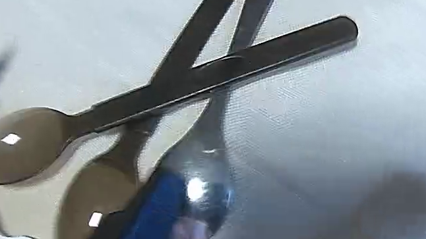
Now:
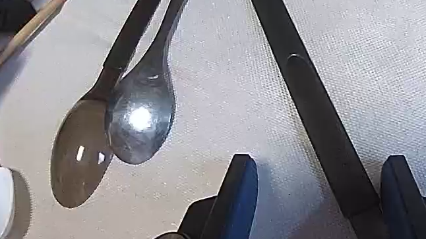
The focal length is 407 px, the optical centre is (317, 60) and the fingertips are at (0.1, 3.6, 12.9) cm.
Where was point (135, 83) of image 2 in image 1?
[189, 158]
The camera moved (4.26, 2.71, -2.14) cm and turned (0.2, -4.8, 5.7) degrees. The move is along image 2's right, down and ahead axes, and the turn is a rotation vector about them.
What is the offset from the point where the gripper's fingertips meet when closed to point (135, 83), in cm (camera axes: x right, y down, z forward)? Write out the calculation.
Same point in image 1: (189, 158)
Lens distortion: noticeable, but triangulation still works here
With the camera's turn undone = (189, 158) rotated by (-0.2, 4.8, -5.7) degrees = (236, 168)
Parallax in x = 236 - 135 = 101 px
Pixels from centre = 236 - 317 = -81 px
Depth = (focal length · move right - pixels from centre · move ahead) / parallax = (407 · 4.26 - (-81) · (-2.14)) / 101 = (1733.82 - 173.34) / 101 = 1560.48 / 101 = 15.5 cm
Right of the camera ≈ -7.4 cm
Down from the camera ≈ 0.9 cm
From the fingertips = (right, down, depth) - fingertips = (-7.4, 0.9, 15.5) - (0.1, 3.6, 12.9) = (-7.5, -2.7, 2.6) cm
If I closed now, would that point be between the fingertips? no
